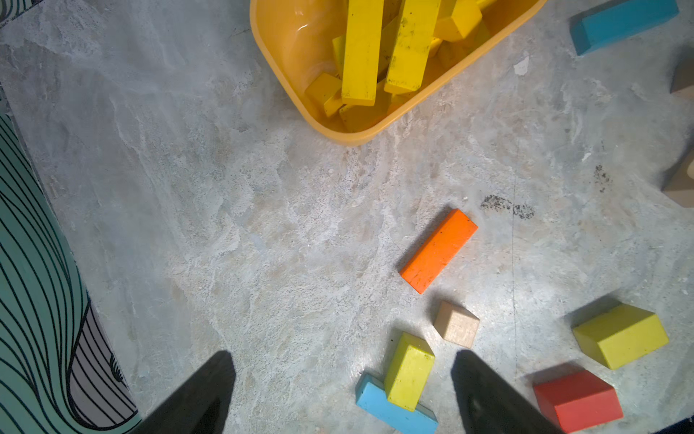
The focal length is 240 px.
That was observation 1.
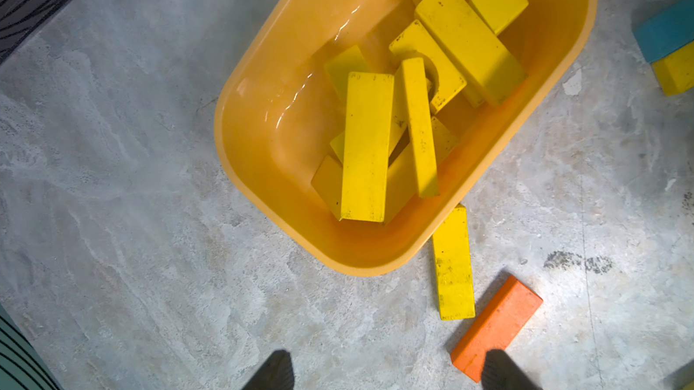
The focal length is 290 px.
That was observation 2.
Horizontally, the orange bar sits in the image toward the right.
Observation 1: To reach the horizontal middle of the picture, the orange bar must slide left.
